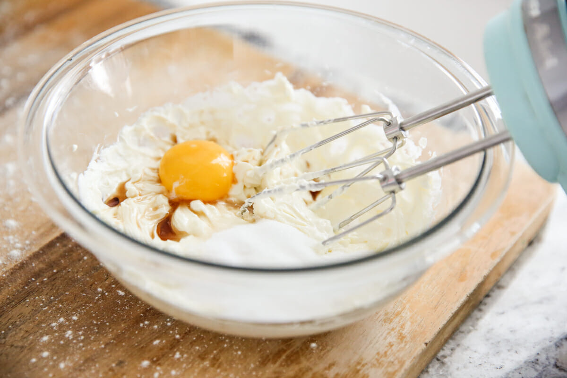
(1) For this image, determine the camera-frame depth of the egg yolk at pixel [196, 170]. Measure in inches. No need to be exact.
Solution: 16 in.
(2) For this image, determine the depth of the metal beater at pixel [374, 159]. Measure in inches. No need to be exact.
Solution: 15 in.
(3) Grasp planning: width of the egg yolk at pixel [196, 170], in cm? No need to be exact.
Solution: 4 cm.
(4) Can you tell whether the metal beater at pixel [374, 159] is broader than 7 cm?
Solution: No.
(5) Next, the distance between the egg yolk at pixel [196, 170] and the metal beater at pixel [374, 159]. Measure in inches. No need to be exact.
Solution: 4 in.
